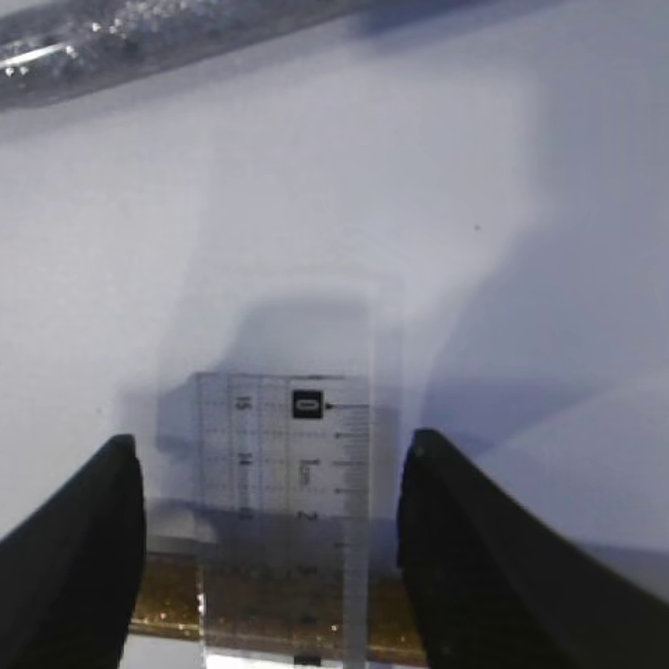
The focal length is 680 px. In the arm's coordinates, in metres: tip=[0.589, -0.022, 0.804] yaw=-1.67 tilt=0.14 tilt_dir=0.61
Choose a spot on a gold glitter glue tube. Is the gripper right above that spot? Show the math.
Gold glitter glue tube: at (169, 597)
Spot straight below the gripper: (267, 451)
Offset right in the picture ≈ -0.018 m
Offset up in the picture ≈ -0.028 m
Picture right, in the arm's axes = (cos(yaw), sin(yaw)) = (cos(-1.67), sin(-1.67)) = (-0.099, -0.995)
Picture up, in the arm's axes = (-sin(yaw), cos(yaw)) = (0.995, -0.099)
Move = offset right * picture right + offset up * picture up = -0.018 * (-0.099, -0.995) + (-0.028) * (0.995, -0.099) = (-0.026, 0.021) m
Target = tip + move = (0.589, -0.022) + (-0.026, 0.021) = (0.563, -0.001) m
Distance to move = sqrt((-0.026)^2 + 0.021^2) = 0.033 m
Lined up (within 0.02 m)? 0.033 >= 0.02, so no
